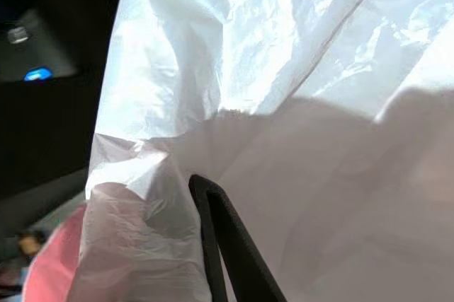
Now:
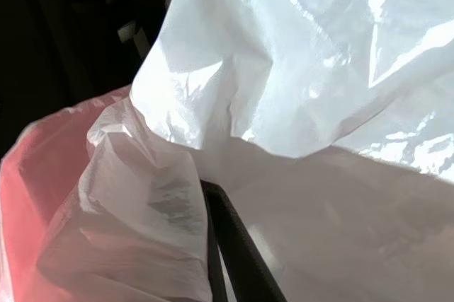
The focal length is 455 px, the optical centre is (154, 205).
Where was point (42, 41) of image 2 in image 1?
[90, 14]
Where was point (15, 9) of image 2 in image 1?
out of view
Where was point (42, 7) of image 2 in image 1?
out of view
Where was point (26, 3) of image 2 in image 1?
out of view
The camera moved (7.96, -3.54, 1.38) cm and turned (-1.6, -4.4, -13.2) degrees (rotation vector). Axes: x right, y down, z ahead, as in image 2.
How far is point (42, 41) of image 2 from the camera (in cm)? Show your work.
Match in image 1: (90, 14)
Lens distortion: small
Without the rotation = (90, 14) rotated by (1.6, 4.4, 13.2) degrees = (171, -6)
Parallax in x = 171 - 42 = 129 px
Pixels from centre = 171 - 154 = 17 px
Depth = (focal length * move right - pixels from centre * move ahead) / parallax = (455 * 7.96 - 17 * 1.38) / 129 = (3621.8 - 23.46) / 129 = 3598.34 / 129 = 27.9 cm
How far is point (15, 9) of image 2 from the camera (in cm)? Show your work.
Match in image 1: out of view, so can't triangulate
Estimated depth ≈ 26.4 cm
